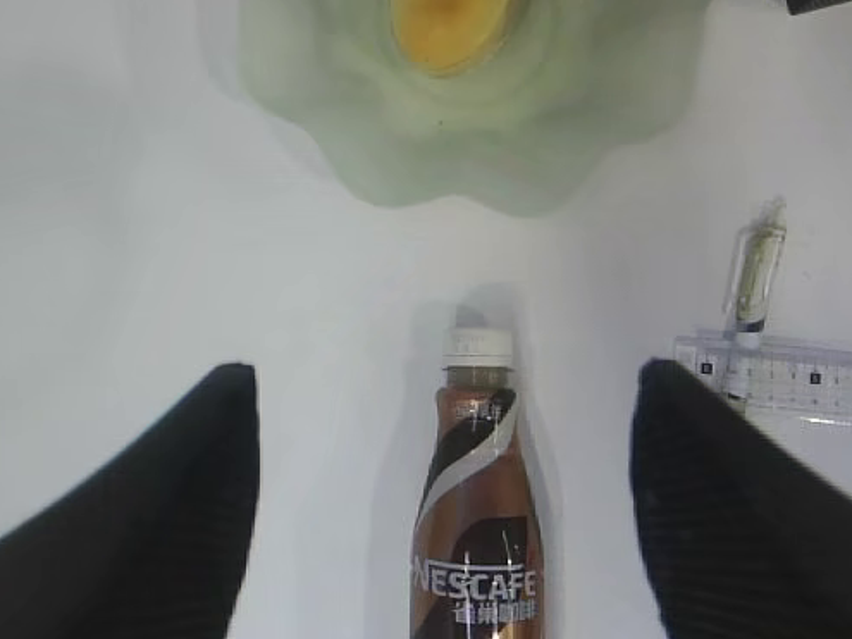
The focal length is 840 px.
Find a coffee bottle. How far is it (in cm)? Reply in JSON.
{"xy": [475, 570], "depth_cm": 34.3}
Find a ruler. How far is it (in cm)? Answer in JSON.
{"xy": [801, 378], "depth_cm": 40.1}
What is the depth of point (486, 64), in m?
0.424
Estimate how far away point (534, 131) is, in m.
0.415
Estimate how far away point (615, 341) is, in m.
0.410
